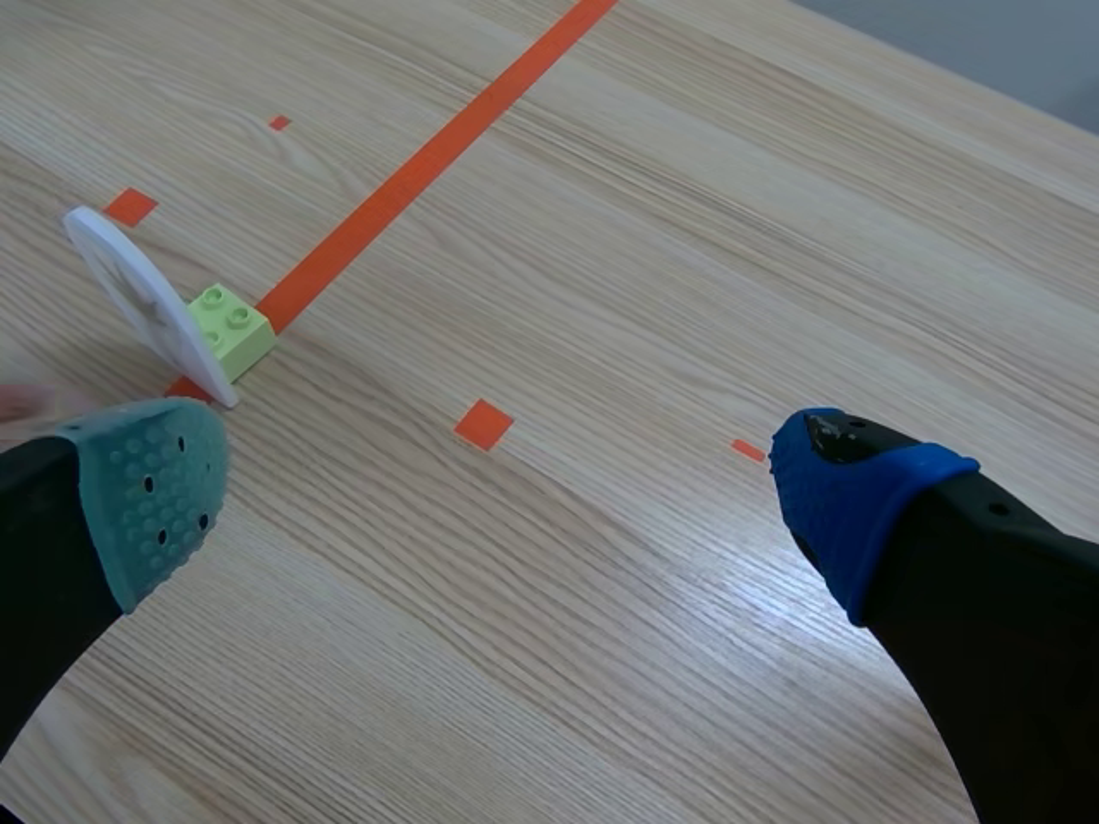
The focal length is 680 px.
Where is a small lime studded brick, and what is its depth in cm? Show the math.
Location: (237, 333)
Edges: (212, 288), (255, 362)
Apparent size = √((255 - 212)² + (362 - 288)²) = 86 px
True size ≈ 3.7 cm
Distance from the camera = focal length · true size / apparent size = 680 · 3.7 / 86 = 29.3 cm
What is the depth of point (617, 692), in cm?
25.5
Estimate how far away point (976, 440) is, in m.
0.317
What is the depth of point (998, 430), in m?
0.321
